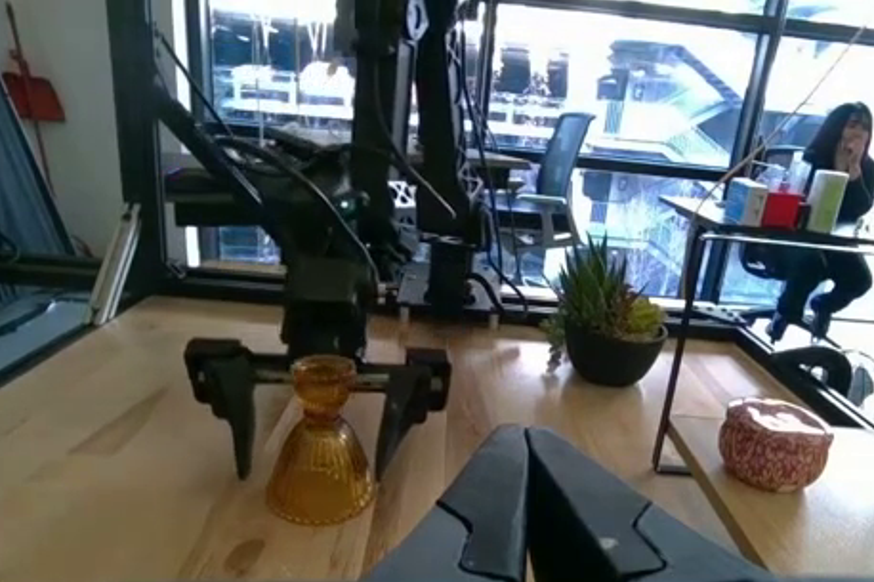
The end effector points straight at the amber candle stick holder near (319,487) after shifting 10.5 centimetres left and 16.2 centimetres down.
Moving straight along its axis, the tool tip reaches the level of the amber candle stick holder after 23.1 centimetres.
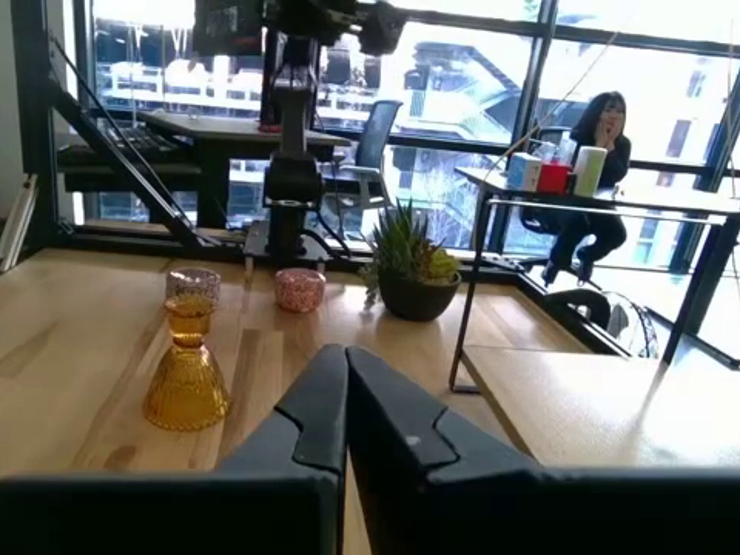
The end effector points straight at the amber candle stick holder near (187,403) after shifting 9.9 centimetres left and 16.8 centimetres down.
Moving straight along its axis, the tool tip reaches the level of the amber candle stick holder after 23.0 centimetres.
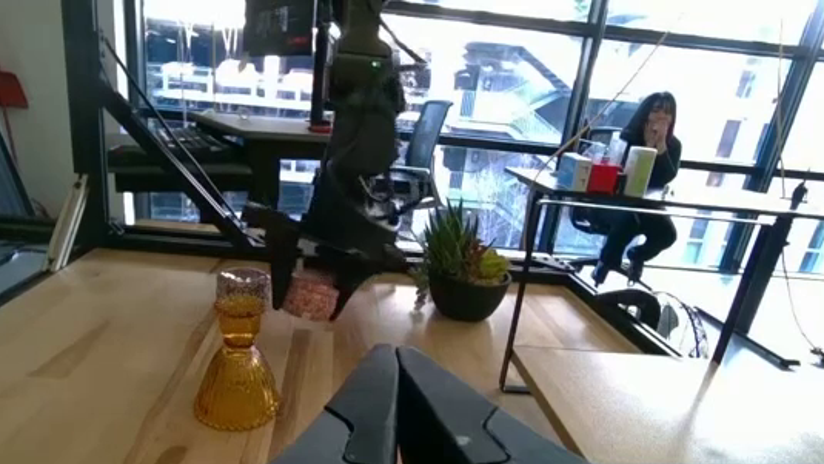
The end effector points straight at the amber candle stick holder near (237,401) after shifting 10.0 centimetres left and 16.8 centimetres down.
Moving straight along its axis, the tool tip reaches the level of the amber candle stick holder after 23.1 centimetres.
